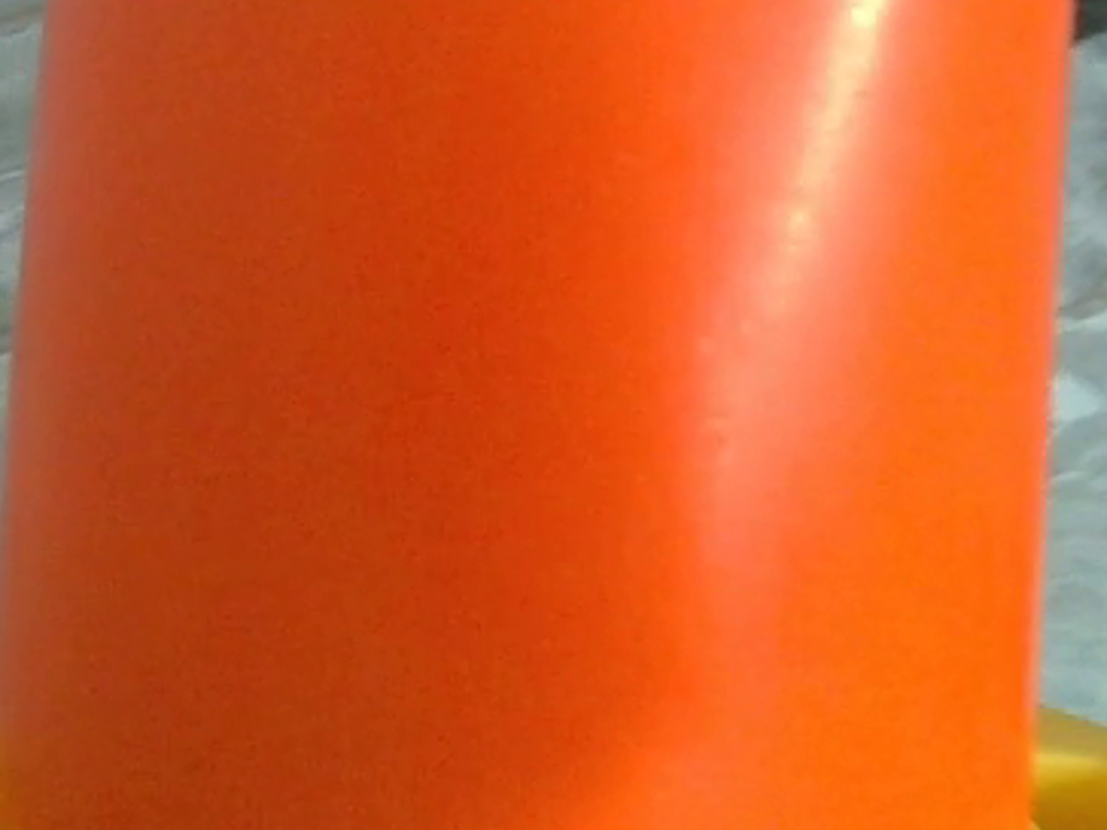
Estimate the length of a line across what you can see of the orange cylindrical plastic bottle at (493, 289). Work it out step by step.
Real span ≈ 4.8 cm
Edges: (26, 264), (1046, 320)
Span in the image = √((1046 - 26)² + (320 - 264)²) = 1022 px
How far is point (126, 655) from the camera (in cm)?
5.0
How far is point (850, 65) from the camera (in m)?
0.047
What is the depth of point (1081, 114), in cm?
52.6
